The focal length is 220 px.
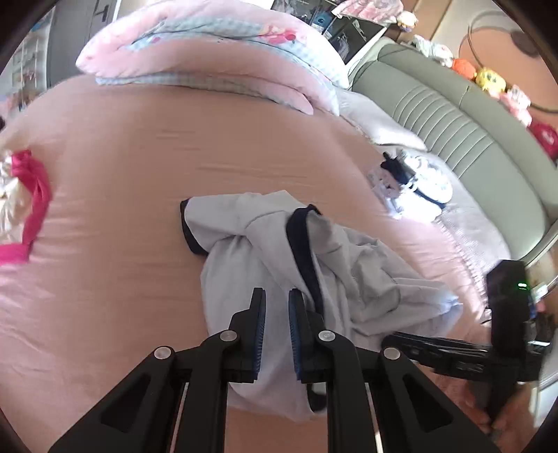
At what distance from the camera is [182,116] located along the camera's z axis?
16.27 inches

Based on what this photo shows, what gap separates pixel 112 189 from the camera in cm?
24.2

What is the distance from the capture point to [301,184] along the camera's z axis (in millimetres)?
380

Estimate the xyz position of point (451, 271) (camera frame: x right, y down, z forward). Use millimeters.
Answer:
(420, 81, 386)

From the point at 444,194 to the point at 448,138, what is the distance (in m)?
0.599

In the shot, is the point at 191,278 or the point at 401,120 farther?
the point at 401,120

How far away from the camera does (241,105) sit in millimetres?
540

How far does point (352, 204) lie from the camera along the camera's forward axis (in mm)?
396

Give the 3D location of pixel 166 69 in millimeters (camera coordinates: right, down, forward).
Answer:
(-330, -510, 439)

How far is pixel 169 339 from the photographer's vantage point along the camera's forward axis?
0.553 feet

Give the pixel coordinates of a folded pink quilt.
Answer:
(209, 45)

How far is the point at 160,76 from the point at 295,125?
473 mm

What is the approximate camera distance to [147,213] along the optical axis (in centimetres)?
24.1

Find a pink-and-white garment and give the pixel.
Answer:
(24,195)

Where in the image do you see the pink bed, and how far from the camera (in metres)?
(122,174), 0.263 metres

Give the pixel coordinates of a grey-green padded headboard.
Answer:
(470, 139)

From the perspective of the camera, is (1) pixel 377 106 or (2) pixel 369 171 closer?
(2) pixel 369 171

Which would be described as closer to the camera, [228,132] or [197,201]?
[197,201]

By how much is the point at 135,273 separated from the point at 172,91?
1.984 feet

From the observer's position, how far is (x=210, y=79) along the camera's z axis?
529mm

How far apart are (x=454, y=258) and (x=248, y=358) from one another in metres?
0.600
